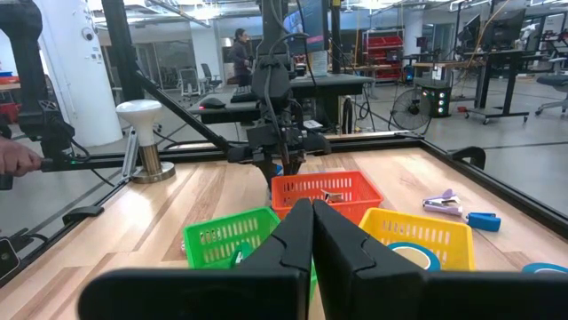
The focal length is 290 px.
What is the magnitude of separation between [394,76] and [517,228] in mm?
4184

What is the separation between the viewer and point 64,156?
2.490 feet

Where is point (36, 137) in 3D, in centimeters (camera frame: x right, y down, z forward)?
(-61.5, -6.0, 70.6)

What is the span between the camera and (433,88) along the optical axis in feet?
11.461

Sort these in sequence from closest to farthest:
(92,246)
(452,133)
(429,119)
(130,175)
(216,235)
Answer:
1. (216,235)
2. (92,246)
3. (130,175)
4. (452,133)
5. (429,119)

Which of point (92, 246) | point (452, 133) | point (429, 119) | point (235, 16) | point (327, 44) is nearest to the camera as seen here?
point (92, 246)

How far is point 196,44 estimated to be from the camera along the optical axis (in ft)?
13.011

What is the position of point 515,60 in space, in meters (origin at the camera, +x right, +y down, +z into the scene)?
(2.671, -1.166, 3.299)

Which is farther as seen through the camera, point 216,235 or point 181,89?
point 181,89

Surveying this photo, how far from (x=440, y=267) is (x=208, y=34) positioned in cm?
427.0

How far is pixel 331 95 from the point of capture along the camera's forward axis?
3.849 feet

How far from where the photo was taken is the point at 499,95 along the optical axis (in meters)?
4.147

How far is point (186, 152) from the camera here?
2.612ft

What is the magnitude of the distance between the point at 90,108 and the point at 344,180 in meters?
3.656

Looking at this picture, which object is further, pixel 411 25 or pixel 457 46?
pixel 411 25

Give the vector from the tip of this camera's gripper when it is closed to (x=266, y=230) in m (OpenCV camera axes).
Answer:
(-0.034, 0.073, 0.275)

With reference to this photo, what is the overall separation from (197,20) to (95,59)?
4.588 ft

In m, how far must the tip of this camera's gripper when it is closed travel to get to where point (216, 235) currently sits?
0.283

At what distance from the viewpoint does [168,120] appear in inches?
123.13

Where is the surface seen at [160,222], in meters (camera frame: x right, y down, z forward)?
(-0.208, 0.102, 0.480)

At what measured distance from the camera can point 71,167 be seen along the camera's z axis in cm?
76.8

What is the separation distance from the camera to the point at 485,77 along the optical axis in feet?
11.367

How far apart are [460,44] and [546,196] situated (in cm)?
241.4

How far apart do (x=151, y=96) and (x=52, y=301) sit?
20.54 inches

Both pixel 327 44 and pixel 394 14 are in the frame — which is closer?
pixel 327 44

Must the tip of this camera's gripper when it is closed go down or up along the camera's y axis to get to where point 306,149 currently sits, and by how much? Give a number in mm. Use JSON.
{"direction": "up", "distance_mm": 38}

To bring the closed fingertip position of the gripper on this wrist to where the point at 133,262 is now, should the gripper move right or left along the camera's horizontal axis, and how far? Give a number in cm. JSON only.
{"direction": "left", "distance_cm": 21.3}
